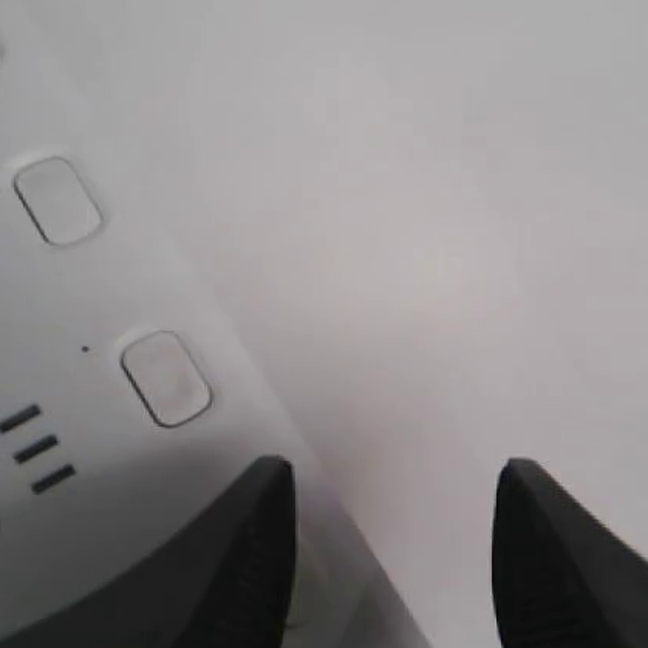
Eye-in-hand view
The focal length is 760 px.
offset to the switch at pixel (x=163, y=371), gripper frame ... Left by 4.3cm; up by 1.7cm; forward by 3.3cm.
